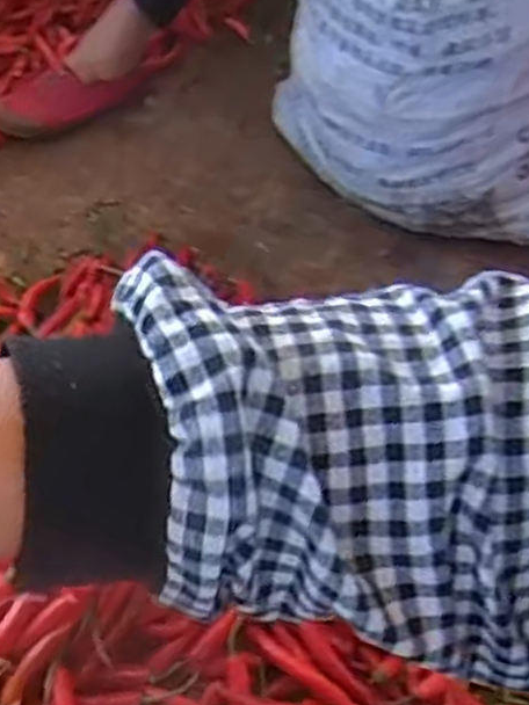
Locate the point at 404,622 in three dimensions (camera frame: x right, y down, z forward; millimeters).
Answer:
(36, 70, 234)

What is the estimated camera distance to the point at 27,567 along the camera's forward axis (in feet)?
0.728

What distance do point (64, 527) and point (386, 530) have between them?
8.2 centimetres

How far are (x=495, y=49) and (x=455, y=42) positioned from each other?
4.1cm

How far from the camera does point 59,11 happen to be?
57.31 inches

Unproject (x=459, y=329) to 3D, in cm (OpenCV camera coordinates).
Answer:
(4.9, -0.5, 23.7)

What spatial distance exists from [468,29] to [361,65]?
0.125m

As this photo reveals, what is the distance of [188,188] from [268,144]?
12.4 centimetres

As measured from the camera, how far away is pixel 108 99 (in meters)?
1.326

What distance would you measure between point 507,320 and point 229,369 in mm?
88

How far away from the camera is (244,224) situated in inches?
45.51

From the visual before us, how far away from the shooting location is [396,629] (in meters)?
0.230

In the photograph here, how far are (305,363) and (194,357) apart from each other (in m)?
0.033

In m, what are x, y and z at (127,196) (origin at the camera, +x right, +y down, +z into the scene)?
(-0.188, -0.209, 1.224)

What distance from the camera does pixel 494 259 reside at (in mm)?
1130

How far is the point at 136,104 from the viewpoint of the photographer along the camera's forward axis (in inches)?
53.35

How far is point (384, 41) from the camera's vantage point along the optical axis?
3.035 feet

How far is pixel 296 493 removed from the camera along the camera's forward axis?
0.697 ft
